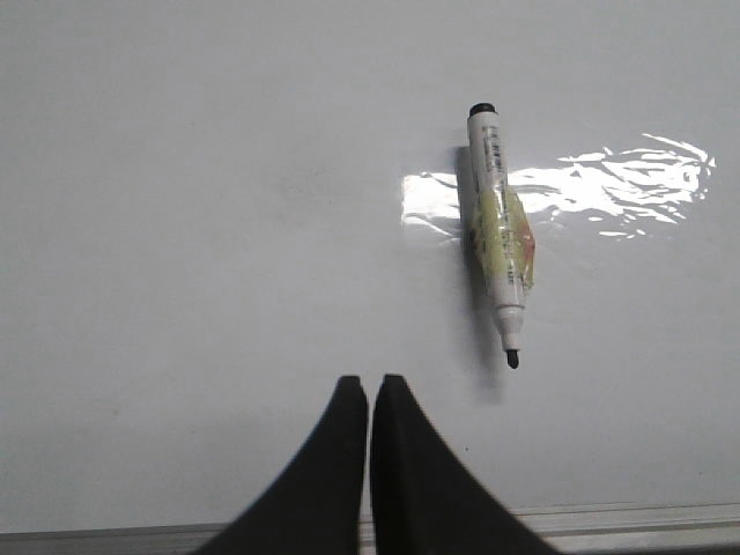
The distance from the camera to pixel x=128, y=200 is 28.9 cm.
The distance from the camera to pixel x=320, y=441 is 8.6 cm.
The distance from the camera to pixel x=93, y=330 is 26.4 cm.
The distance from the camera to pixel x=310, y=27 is 33.3 cm.
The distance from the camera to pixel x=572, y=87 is 32.2 cm.
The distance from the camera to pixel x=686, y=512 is 24.1 cm.
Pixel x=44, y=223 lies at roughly 28.4 cm from the camera.
